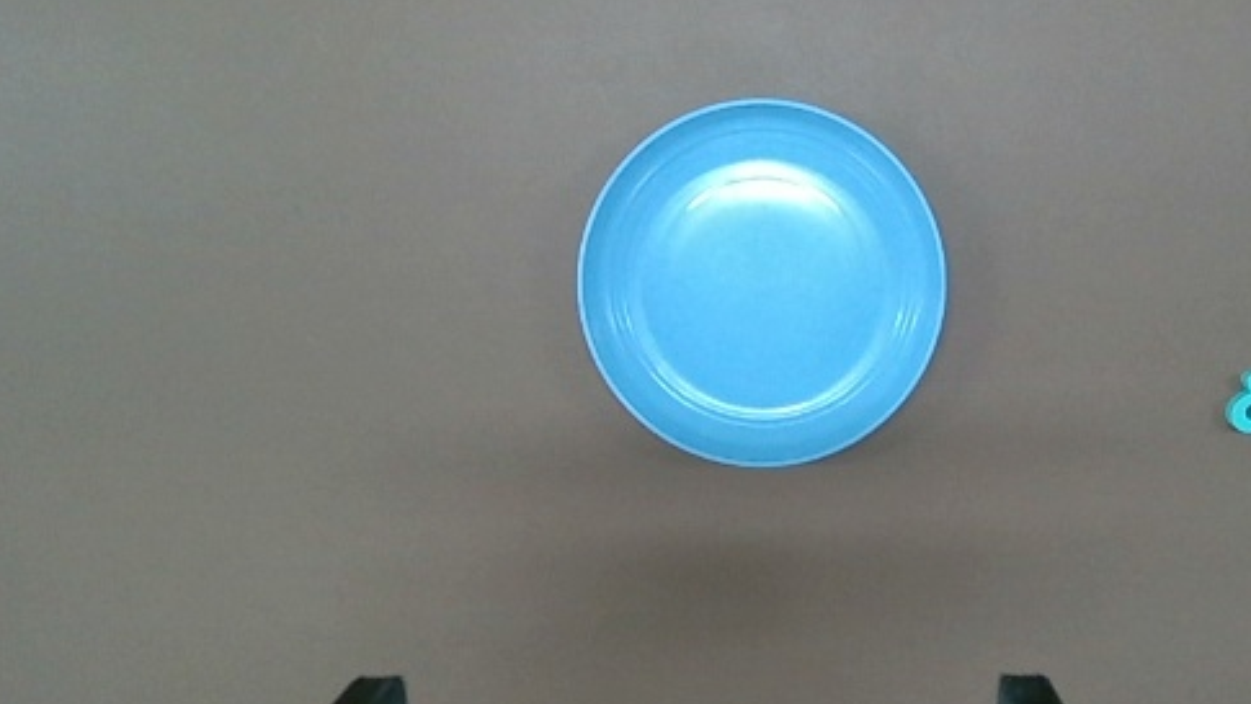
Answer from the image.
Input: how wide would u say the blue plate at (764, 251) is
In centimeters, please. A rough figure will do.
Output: 20 cm
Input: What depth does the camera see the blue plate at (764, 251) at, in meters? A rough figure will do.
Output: 0.55 m
